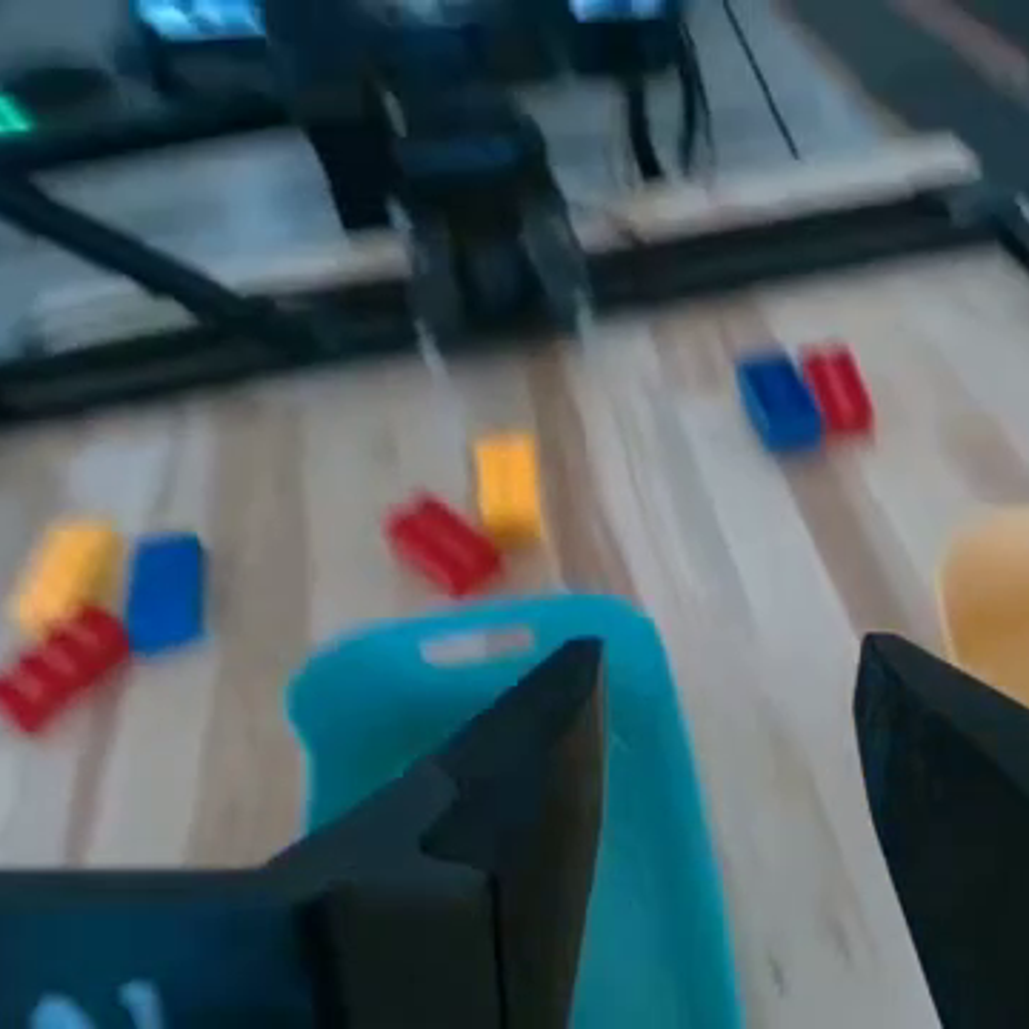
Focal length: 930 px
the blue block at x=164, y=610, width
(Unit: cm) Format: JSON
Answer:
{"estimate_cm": 3.6}
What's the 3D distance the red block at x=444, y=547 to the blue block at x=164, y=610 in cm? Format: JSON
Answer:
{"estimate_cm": 14.1}
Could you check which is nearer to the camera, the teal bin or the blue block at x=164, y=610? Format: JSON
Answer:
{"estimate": "teal bin"}
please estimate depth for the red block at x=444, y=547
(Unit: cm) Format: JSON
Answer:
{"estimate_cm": 47.5}
